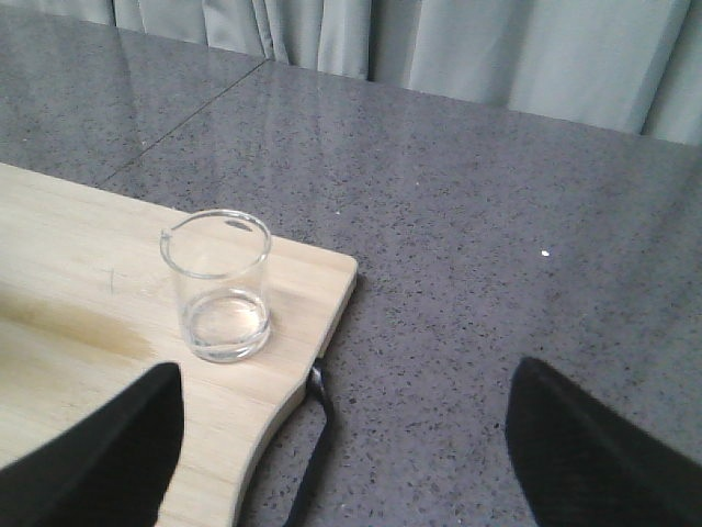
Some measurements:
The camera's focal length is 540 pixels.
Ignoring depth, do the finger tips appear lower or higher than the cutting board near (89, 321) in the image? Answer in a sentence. In the image, the finger tips appear lower than the cutting board near (89, 321).
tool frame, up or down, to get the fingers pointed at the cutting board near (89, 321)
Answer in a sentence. In the end effector's frame, pointing straight at the cutting board near (89, 321) requires the gripper to move down.
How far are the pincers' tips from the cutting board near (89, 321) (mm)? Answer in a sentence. The cutting board lies roughly 213 mm from the fingertips.
